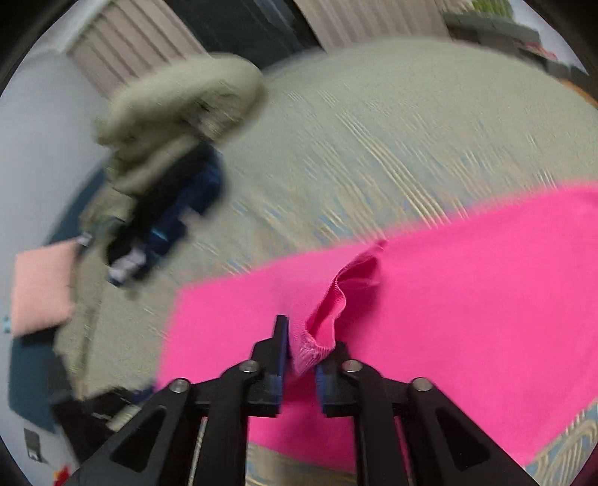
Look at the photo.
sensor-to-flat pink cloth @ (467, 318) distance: 12.3 cm.
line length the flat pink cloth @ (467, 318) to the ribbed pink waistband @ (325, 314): 10.3 cm.
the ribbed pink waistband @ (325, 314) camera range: 10.6 cm.
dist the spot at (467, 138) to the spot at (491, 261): 18.1 cm.
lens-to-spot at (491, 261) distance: 13.1 cm.
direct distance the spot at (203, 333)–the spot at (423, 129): 37.4 cm.
